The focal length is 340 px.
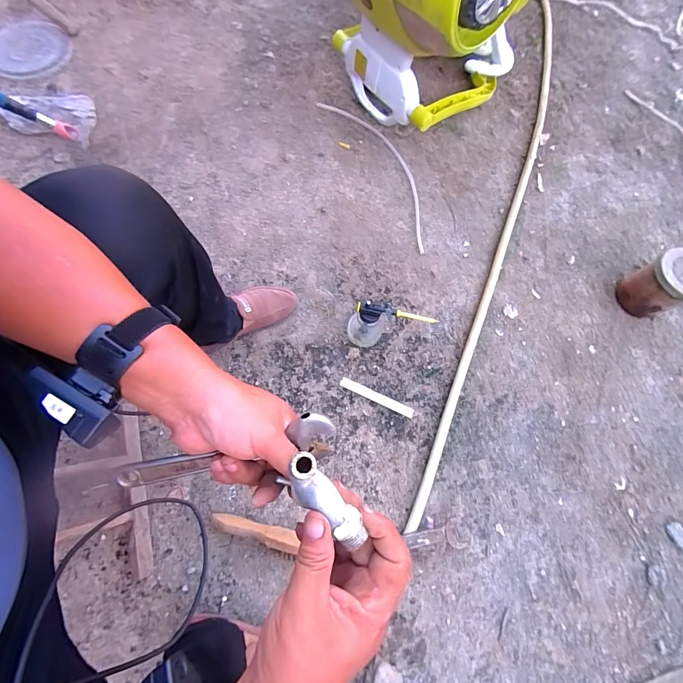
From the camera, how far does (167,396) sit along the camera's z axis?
0.279 metres

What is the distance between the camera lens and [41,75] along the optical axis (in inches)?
42.15

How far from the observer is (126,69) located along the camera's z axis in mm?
1118

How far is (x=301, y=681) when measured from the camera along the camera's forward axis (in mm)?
202

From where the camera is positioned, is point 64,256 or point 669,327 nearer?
point 64,256

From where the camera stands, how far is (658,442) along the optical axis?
2.424 feet

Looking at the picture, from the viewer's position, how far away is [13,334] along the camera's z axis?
27.1 centimetres

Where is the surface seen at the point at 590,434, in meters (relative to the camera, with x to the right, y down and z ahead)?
(0.537, 0.201, 0.742)

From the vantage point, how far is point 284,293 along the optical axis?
0.809m

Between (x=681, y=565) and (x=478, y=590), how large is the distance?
0.403m

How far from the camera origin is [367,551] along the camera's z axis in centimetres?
25.1

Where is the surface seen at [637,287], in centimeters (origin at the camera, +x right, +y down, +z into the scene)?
(66.6, -12.1, 77.4)

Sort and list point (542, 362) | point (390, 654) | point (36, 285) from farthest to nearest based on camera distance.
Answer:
1. point (542, 362)
2. point (390, 654)
3. point (36, 285)

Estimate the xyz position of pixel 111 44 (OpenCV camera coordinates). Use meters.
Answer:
(-0.774, -1.002, 1.161)

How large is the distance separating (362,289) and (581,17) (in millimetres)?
1070

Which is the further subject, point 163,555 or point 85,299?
point 163,555

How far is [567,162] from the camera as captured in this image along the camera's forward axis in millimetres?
929

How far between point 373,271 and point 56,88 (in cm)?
114.9

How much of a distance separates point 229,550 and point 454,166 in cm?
105.4

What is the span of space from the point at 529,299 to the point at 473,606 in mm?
663

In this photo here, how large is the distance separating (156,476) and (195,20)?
152.8cm

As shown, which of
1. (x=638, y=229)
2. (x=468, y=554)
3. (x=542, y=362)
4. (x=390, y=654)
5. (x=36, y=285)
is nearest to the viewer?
(x=36, y=285)
